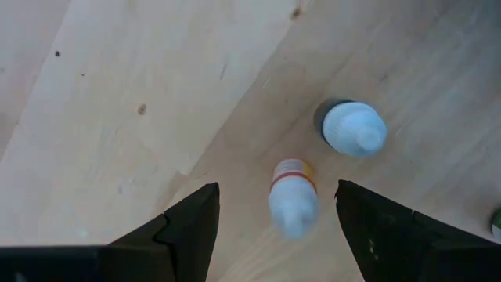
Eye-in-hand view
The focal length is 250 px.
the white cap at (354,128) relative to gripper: 1.8 centimetres to the right / 3.6 centimetres up / 3.0 centimetres back
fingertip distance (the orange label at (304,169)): 1.5 centimetres
